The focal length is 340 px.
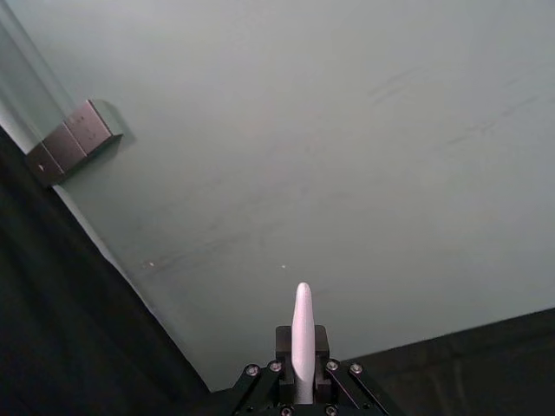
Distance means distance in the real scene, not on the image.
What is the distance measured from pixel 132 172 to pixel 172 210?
0.419 feet

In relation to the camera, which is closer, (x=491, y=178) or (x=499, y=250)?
(x=491, y=178)

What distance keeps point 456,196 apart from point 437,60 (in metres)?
0.248

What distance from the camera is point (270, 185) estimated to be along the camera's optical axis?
0.727m

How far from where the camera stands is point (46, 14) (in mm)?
704

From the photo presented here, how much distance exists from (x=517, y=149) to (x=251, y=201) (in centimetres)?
51.1

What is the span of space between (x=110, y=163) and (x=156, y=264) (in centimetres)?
27.7

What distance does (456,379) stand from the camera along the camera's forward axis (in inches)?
13.67

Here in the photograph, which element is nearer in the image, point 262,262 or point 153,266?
point 262,262

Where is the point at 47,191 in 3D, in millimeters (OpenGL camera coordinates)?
(-571, 42, -842)

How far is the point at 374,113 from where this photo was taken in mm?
628

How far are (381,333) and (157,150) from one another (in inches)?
25.96

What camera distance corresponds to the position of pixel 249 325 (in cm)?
87.3

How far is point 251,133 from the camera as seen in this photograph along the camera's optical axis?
0.697m

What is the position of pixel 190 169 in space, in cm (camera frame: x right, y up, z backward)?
(-19.3, 8.7, -76.0)

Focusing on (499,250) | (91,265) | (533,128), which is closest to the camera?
(533,128)

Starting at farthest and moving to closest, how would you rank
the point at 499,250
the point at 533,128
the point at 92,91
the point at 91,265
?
1. the point at 91,265
2. the point at 92,91
3. the point at 499,250
4. the point at 533,128

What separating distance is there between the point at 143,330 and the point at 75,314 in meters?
0.170

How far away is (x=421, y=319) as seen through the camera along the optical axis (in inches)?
29.51

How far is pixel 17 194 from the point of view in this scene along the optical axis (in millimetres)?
807

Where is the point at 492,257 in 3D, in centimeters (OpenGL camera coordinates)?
(42.4, -9.7, -66.7)

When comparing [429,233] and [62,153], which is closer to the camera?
[429,233]

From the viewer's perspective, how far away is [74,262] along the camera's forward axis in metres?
0.847
